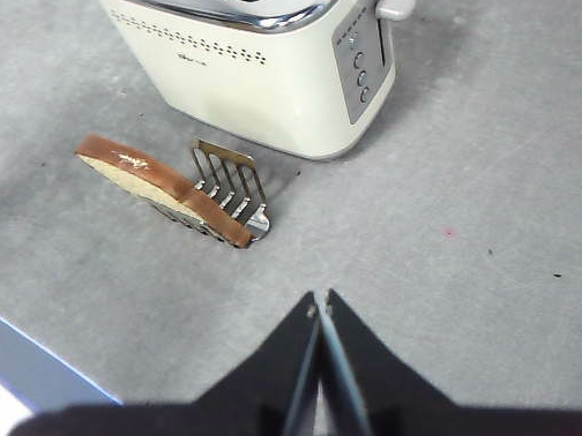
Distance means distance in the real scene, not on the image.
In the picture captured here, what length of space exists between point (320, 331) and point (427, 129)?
0.426 metres

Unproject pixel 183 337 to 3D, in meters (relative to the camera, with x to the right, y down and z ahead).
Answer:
(-0.092, 0.102, 0.456)

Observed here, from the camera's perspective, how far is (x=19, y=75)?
685 mm

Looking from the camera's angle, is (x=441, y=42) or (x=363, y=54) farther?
(x=441, y=42)

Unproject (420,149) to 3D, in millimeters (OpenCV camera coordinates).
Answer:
(124, -66, 491)

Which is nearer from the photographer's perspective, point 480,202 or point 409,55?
point 480,202

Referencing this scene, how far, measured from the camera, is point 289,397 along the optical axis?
0.082 meters

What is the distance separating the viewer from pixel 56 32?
0.714 meters

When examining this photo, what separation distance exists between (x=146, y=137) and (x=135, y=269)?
15.9 cm

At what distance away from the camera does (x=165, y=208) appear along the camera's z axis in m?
0.460

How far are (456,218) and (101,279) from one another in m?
0.332

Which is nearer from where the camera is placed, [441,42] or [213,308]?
[213,308]

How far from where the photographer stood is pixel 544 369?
37.3 centimetres

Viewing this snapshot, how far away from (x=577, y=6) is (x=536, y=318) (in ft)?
1.151

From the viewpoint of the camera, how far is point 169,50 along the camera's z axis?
17.87 inches

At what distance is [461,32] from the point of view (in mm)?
551

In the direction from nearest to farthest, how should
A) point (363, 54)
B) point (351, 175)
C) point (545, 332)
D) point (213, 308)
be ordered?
point (545, 332), point (363, 54), point (213, 308), point (351, 175)

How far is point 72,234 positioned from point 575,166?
481 millimetres

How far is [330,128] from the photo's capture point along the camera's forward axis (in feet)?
1.495

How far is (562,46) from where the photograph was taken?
0.510 m

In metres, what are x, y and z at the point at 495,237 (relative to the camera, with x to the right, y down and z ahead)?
(0.173, 0.016, 0.431)

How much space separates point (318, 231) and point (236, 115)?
0.135 meters

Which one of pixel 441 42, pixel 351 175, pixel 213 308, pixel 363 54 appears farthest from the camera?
pixel 441 42
